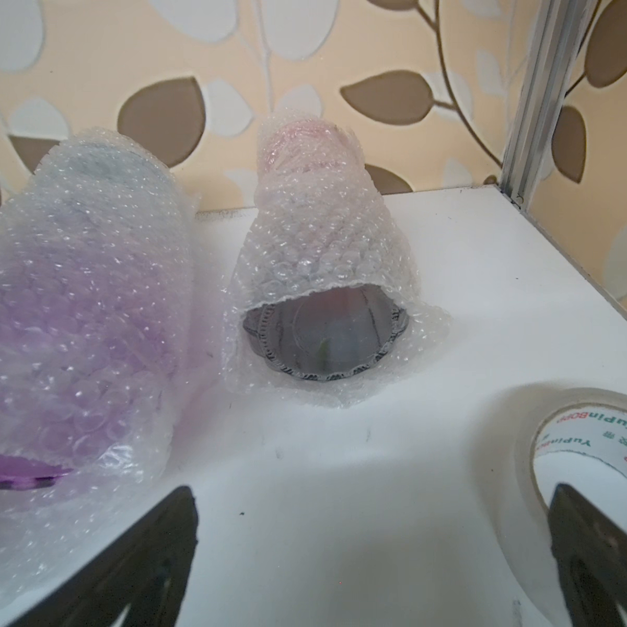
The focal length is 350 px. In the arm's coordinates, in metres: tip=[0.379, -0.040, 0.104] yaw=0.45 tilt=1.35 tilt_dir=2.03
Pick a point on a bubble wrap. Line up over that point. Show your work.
Bubble wrap: at (325, 240)
Where the gripper would land: (368, 608)
Gap right in the image ≈ -0.021 m
Gap up in the image ≈ 0.118 m
Image right, in the arm's axes = (cos(yaw), sin(yaw)) = (cos(0.45), sin(0.45)) = (0.900, 0.435)
Image up, in the arm's axes = (-sin(yaw), cos(yaw)) = (-0.435, 0.900)
Move = gap right · image right + gap up · image up = -0.021 · (0.900, 0.435) + 0.118 · (-0.435, 0.900) = (-0.070, 0.097) m
New position = tip + move = (0.379, -0.040) + (-0.070, 0.097) = (0.309, 0.057) m
Distance to move = √((-0.070)² + 0.097²) = 0.120 m
Lined up before moving (within 0.02 m)? 0.120 ≥ 0.02, so no
